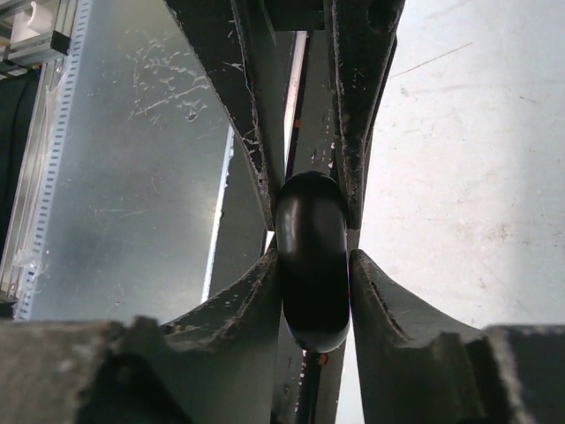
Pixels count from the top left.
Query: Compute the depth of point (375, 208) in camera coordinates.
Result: 0.309 meters
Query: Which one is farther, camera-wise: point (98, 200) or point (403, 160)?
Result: point (98, 200)
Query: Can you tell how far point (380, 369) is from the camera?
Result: 0.064 meters
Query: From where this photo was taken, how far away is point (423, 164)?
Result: 0.291 meters
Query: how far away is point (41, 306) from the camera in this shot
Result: 0.570 meters
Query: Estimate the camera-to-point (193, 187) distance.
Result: 0.428 meters
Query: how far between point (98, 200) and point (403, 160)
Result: 0.411 meters
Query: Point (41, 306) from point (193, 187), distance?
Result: 0.327 meters
